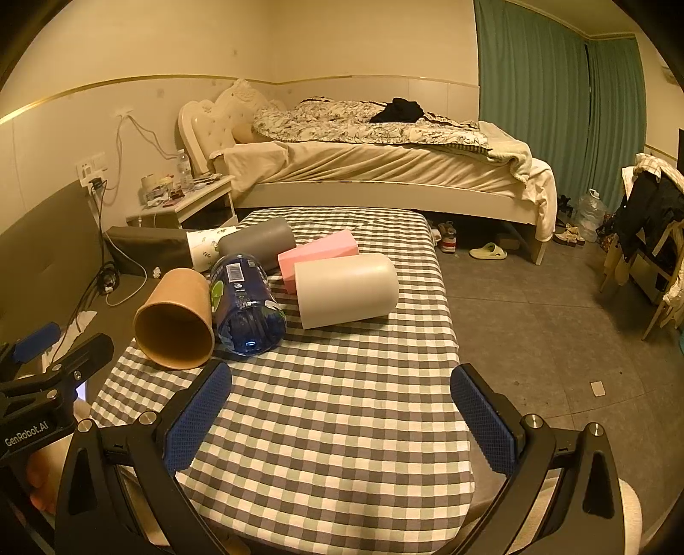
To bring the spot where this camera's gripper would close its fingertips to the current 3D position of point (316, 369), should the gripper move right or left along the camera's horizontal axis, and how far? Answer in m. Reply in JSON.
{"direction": "left", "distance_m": 0.025}

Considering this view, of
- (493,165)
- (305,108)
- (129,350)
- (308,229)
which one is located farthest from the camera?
(305,108)

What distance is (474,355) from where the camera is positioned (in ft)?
2.695

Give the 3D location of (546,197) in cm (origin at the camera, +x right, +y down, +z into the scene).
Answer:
(106.2, -46.2, 100.1)

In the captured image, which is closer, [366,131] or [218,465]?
[218,465]

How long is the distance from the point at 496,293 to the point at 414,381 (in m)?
1.084

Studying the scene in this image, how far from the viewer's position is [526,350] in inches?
31.54

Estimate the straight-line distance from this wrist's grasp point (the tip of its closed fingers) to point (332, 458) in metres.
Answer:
0.101

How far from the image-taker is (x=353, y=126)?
124.4 centimetres

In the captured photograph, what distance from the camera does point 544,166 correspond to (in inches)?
38.07

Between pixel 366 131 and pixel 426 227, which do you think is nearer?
pixel 426 227

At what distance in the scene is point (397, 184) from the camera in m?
1.164

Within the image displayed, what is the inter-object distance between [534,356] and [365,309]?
90.7 cm

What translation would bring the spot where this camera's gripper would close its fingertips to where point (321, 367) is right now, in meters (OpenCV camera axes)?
(-0.019, 0.039, 0.111)

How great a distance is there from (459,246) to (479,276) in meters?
0.298

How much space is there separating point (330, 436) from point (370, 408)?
42mm

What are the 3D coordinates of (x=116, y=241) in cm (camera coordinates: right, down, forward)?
(-85.6, -17.2, 72.5)

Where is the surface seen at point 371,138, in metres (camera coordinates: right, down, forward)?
(0.152, -0.737, 1.157)

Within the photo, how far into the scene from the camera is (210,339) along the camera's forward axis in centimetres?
23.2

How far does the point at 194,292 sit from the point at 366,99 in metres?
2.667

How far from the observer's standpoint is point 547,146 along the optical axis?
191.7 cm

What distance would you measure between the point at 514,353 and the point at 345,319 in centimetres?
86.3

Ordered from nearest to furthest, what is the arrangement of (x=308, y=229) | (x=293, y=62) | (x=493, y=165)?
(x=308, y=229), (x=493, y=165), (x=293, y=62)

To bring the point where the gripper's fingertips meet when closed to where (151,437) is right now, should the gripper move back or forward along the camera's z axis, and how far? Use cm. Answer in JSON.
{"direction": "back", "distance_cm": 7.7}

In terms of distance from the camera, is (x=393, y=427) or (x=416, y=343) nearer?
(x=393, y=427)

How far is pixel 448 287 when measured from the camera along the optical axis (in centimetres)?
113.3

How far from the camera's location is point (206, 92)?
3.988 feet
